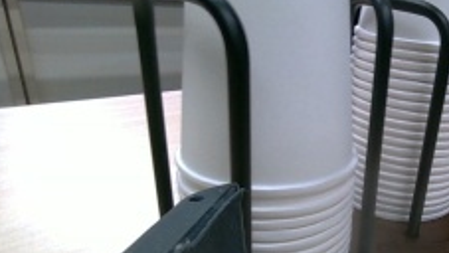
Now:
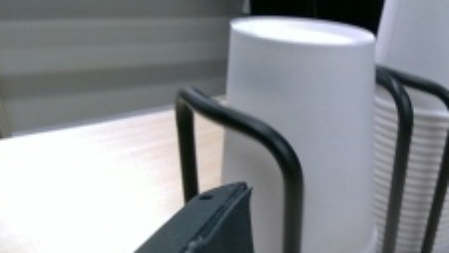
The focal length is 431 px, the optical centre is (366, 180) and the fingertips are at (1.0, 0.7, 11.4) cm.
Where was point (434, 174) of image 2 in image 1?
[427, 114]
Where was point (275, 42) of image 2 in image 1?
out of view
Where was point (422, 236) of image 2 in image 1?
[413, 186]
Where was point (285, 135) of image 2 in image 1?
[236, 9]
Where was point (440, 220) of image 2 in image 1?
[432, 168]
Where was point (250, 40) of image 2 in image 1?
out of view
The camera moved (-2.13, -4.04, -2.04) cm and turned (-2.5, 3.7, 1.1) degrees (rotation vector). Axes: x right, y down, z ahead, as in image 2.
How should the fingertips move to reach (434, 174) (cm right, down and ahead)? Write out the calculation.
Match in image 1: (427, 114)
Lens distortion: small
Without the rotation = (427, 114) rotated by (2.5, -3.7, -1.1) degrees = (398, 94)
Parallax in y = 94 - 174 = -80 px
Pixels from centre = 94 - 180 = -86 px
Depth = (focal length * move down - pixels from centre * move ahead) / parallax = (431 * (-4.04) - (-86) * (-2.04)) / (-80) = (-1741.24 - 175.44) / (-80) = -1916.68 / (-80) = 24.0 cm
Right of the camera = (x - centre x) * depth / focal length = (434 - 366) * 24.0 / 431 = 3.8 cm
Down from the camera = (y - centre y) * depth / focal length = (174 - 180) * 24.0 / 431 = -0.3 cm
From the fingertips = (right, down, depth) - fingertips = (3.8, -0.3, 24.0) - (1.0, 0.7, 11.4) = (2.8, -1.0, 12.6) cm
If I closed now, would that point be between the fingertips? no
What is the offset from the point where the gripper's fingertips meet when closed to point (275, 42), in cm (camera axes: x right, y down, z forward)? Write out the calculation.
Match in image 1: out of view, so can't triangulate
Depth by eye ≈ 13.9 cm
Right of the camera = (x - centre x) * depth / focal length = (275 - 366) * 13.9 / 431 = -2.9 cm
Down from the camera = (y - centre y) * depth / focal length = (42 - 180) * 13.9 / 431 = -4.5 cm
From the fingertips = (right, down, depth) - fingertips = (-2.9, -4.5, 13.9) - (1.0, 0.7, 11.4) = (-3.9, -5.2, 2.5) cm
If I closed now, would that point be between the fingertips? no
